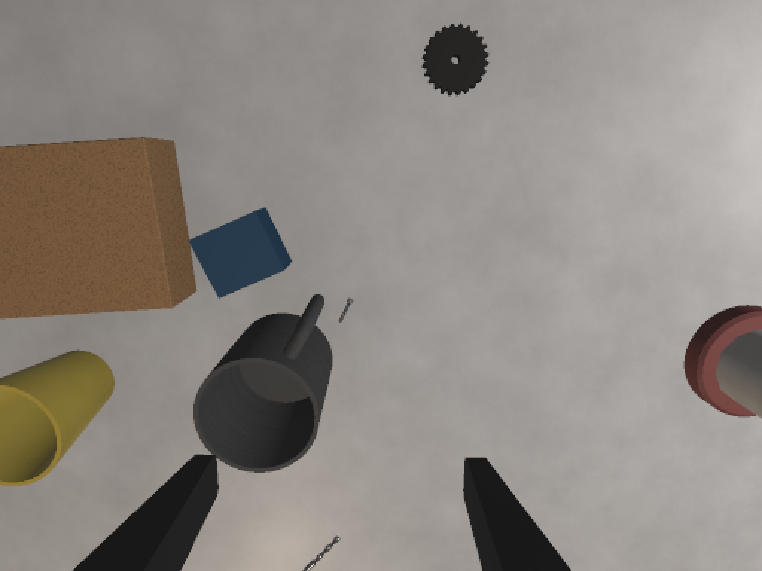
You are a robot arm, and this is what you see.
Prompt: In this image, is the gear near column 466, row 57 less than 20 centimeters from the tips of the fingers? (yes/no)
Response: no

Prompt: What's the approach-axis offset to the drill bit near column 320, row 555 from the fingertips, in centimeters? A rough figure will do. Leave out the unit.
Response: 26

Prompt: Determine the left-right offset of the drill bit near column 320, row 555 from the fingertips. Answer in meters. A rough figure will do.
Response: 0.04 to the left

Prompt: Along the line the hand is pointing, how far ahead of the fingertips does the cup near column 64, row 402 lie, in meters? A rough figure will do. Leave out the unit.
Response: 0.19

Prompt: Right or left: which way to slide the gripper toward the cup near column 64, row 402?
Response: left

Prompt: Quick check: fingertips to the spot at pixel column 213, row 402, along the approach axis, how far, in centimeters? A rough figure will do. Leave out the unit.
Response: 19

